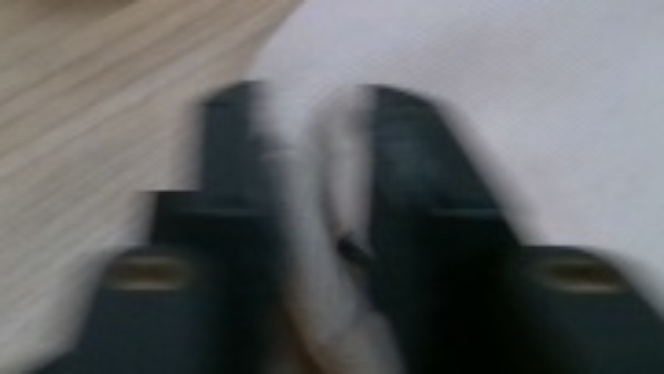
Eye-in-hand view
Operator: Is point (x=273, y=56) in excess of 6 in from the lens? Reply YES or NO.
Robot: NO
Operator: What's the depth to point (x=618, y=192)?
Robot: Close to 11.9 cm.
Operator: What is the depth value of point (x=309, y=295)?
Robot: Close to 9.6 cm.
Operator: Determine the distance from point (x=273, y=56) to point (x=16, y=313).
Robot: I get 5.3 cm.
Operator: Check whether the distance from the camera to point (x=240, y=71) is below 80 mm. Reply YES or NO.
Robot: NO
